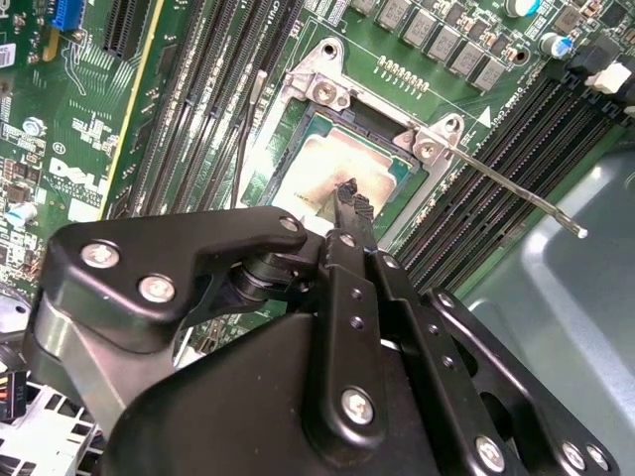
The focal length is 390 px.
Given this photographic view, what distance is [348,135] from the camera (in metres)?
0.153

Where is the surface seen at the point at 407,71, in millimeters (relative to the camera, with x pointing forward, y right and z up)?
(145, 34, 61)

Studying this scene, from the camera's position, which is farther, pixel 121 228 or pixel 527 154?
pixel 527 154

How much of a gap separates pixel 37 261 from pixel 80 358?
0.168 m

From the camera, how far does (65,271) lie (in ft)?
0.210

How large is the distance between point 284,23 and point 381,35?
0.035m

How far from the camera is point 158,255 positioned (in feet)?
0.255

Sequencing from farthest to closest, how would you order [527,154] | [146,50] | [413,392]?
[527,154] → [146,50] → [413,392]

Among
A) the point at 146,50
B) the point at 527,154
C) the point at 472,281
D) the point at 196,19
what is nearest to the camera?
the point at 146,50

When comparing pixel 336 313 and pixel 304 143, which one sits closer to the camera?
pixel 336 313

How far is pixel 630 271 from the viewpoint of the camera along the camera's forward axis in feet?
0.451

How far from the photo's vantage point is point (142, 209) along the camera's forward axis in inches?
6.89

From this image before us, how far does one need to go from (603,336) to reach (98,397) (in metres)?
0.154

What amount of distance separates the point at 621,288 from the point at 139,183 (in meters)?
0.191

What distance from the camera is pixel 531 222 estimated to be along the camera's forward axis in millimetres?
179

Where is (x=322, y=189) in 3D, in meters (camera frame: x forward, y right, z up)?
(0.164, 0.003, 0.019)

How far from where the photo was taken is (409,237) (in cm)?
18.3

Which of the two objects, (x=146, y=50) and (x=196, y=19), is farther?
(x=196, y=19)

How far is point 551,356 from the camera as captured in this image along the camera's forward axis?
147mm

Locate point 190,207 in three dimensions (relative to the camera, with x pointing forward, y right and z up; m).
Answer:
(0.176, -0.056, 0.013)

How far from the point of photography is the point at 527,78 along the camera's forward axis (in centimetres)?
14.6

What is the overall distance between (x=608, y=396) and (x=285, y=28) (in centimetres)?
16.3
